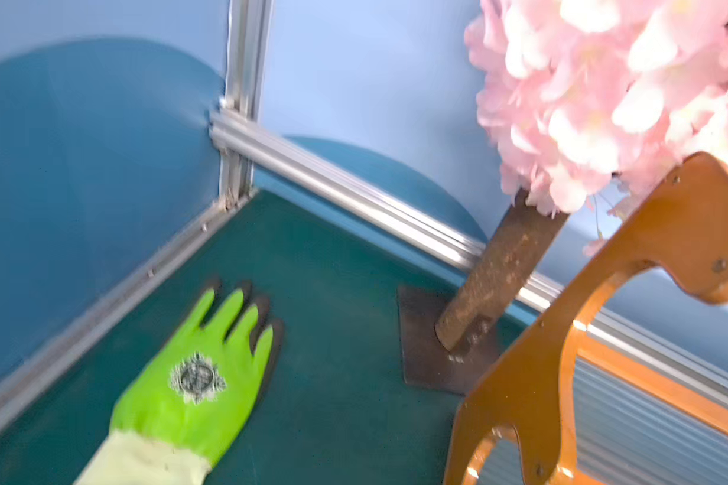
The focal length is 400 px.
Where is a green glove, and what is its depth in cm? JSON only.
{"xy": [181, 413], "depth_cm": 30.8}
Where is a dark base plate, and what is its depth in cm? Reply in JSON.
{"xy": [437, 369], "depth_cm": 43.0}
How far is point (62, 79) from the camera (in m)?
0.27
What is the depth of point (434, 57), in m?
0.40
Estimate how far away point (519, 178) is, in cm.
31.1
